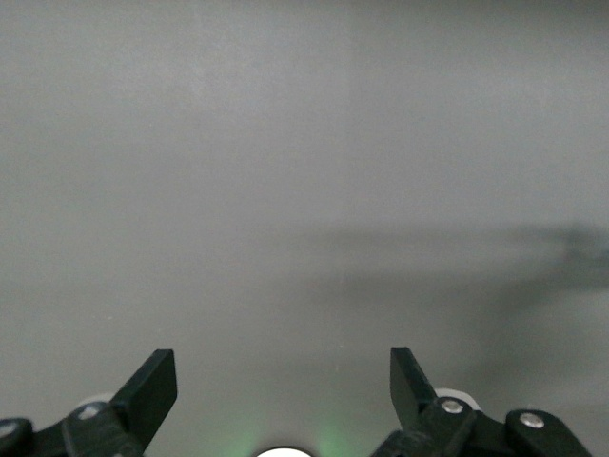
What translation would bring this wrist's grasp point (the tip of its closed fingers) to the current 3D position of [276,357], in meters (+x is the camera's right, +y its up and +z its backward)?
(-0.042, -0.148, -0.456)

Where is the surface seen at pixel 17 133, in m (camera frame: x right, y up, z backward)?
(-0.415, 0.141, -0.523)

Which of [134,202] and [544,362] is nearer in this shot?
[134,202]

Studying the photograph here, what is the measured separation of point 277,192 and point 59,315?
406 mm

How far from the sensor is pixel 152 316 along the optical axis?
596 millimetres

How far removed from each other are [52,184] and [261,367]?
43.1 cm

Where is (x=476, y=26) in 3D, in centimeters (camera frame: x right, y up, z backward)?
(23.5, 28.7, -50.9)

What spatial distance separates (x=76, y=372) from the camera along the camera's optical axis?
616 millimetres

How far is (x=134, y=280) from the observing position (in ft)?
1.91

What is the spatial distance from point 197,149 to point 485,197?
442mm

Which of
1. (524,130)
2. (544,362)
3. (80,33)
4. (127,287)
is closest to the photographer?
(80,33)

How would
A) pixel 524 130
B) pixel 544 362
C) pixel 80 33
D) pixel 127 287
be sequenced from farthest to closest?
pixel 544 362
pixel 127 287
pixel 524 130
pixel 80 33

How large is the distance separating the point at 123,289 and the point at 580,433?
84.9cm

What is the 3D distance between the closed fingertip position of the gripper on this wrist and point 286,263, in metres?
0.42

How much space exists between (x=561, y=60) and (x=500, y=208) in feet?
0.73

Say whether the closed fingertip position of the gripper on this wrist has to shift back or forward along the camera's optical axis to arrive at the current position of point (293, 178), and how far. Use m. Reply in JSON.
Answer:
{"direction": "forward", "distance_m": 0.387}

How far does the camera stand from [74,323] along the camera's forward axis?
595 mm

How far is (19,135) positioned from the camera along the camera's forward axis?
0.52 m

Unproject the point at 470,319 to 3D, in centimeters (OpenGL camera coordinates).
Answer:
(27.3, -14.5, -61.4)

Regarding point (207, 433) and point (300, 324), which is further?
point (207, 433)

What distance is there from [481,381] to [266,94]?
59.7cm

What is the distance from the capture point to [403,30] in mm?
508

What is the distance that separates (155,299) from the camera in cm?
58.9

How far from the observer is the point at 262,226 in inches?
22.32

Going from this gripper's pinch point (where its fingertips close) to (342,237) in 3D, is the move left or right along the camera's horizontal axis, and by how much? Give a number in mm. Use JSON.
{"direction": "right", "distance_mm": 64}

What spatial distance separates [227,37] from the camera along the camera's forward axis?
1.650 feet
